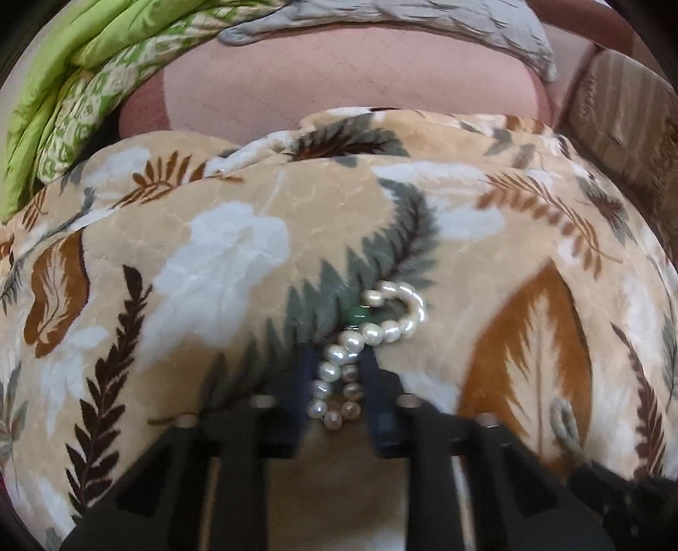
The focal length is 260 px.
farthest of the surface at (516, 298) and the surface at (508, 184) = surface at (508, 184)
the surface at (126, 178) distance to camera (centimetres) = 19.5
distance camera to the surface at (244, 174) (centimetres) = 18.3
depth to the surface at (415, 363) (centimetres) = 11.7
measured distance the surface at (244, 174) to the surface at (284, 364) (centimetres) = 14.8
